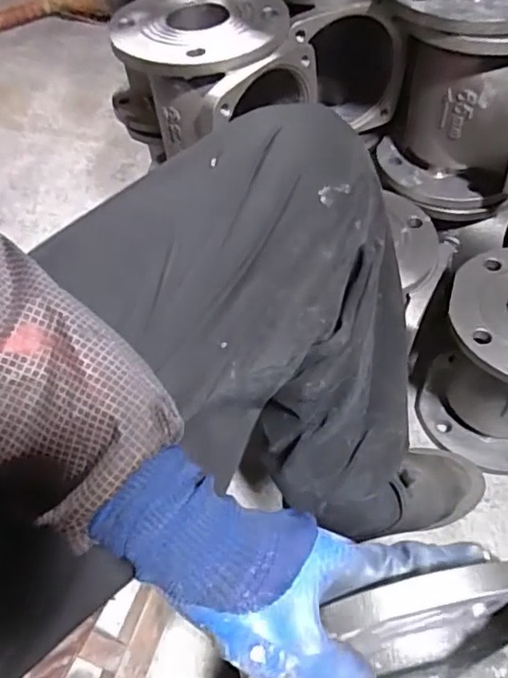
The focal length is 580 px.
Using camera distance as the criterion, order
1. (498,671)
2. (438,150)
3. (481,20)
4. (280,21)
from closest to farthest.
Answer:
(498,671) → (481,20) → (280,21) → (438,150)

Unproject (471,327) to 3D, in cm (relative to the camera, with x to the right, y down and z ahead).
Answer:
(21.6, -1.1, 57.3)

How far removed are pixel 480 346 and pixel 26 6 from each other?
1468 mm

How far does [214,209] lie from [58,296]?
100 mm

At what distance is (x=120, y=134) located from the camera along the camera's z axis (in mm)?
1154

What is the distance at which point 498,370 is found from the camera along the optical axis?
0.54m

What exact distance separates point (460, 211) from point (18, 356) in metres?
0.55

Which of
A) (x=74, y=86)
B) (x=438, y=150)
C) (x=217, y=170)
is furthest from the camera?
(x=74, y=86)

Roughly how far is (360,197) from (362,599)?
207 millimetres

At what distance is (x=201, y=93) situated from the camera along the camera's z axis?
556 millimetres

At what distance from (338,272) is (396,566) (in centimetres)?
15.8

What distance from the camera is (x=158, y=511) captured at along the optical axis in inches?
10.23

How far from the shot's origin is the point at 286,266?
0.33 metres

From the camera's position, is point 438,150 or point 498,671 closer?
point 498,671

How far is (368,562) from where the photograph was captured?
27.8 centimetres

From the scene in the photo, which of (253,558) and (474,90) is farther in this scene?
(474,90)

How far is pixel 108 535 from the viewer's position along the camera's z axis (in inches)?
10.63

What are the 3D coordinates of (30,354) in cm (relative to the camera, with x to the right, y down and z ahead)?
(-10.3, 0.7, 26.8)

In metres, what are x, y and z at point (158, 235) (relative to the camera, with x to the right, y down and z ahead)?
(-0.055, -0.060, 0.338)

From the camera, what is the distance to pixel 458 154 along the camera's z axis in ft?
2.10

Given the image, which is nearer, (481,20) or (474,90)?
(481,20)

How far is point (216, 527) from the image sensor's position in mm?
264
